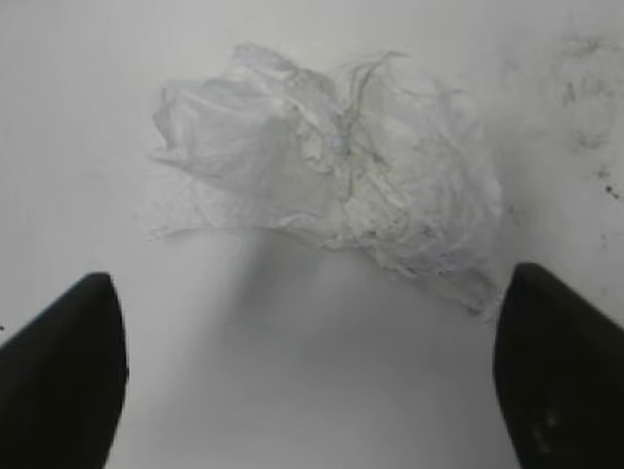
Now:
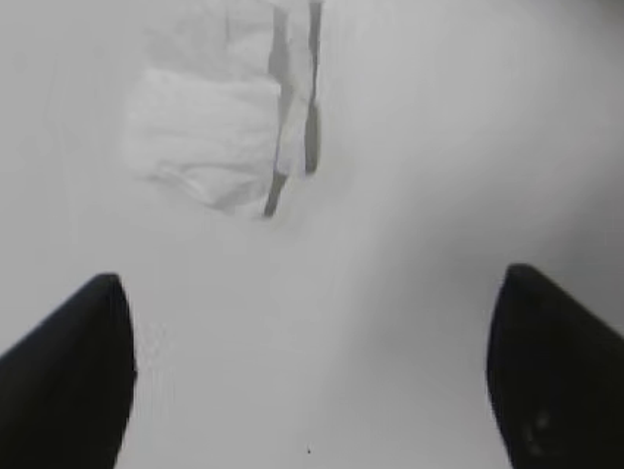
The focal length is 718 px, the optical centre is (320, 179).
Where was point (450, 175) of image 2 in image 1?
out of view
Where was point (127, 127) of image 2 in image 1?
out of view
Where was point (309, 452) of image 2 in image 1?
out of view
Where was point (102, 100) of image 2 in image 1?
out of view
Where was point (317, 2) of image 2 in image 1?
out of view
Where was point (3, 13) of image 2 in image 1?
out of view
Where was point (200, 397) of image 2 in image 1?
out of view
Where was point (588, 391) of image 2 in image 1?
on the gripper
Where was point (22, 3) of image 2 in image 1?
out of view
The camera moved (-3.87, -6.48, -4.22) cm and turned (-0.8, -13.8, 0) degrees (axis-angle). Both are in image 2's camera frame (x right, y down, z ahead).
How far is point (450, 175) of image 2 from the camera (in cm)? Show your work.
Same point in image 1: out of view, so can't triangulate
Depth ≈ 24.5 cm
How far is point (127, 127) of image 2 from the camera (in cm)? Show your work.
Same point in image 1: out of view, so can't triangulate
Depth ≈ 27.3 cm
